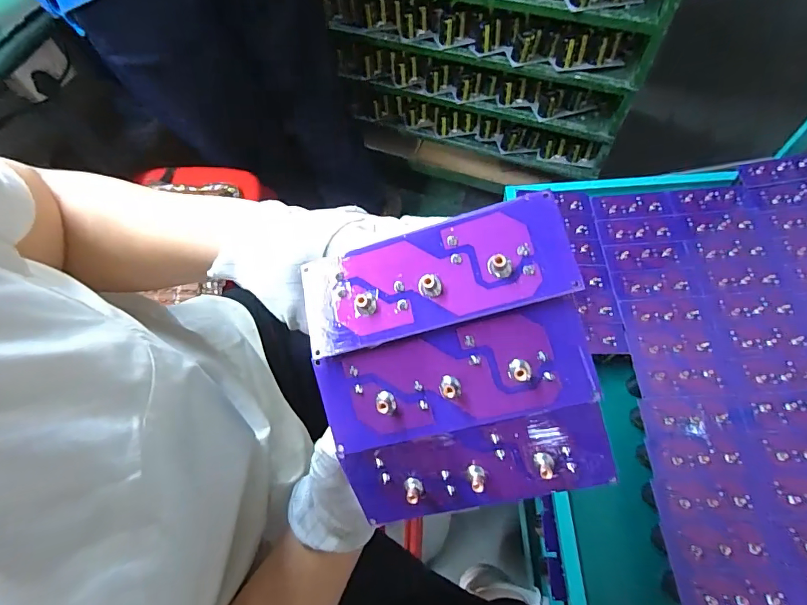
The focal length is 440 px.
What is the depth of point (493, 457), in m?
0.23
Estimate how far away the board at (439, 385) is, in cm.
22.4
